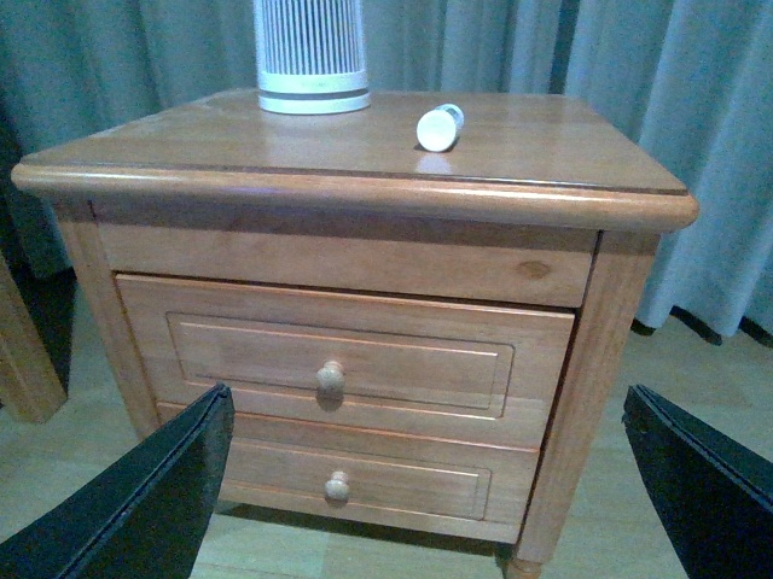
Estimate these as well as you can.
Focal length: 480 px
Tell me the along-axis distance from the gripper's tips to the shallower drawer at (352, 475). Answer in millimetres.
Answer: approximately 261 mm
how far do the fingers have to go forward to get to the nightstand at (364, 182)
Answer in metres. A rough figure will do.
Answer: approximately 0.24 m
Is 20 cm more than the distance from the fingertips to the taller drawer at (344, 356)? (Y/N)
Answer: N
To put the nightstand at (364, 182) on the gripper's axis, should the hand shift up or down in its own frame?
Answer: down
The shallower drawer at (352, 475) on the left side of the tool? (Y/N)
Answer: Y
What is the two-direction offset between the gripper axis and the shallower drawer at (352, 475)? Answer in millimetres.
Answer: 45 mm left and 342 mm down
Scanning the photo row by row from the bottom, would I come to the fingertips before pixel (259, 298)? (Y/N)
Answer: Y
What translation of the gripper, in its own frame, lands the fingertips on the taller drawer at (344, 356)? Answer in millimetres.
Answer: 45 mm left, 183 mm down and 255 mm forward
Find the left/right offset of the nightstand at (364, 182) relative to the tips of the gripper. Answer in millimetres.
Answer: 24 mm left
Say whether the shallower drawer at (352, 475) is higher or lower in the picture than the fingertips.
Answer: lower
